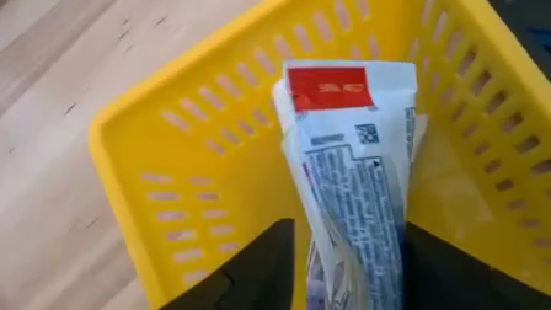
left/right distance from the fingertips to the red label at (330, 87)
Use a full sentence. The off-center distance of the red label at (330, 87) from the gripper centerline is 0.005 m left.
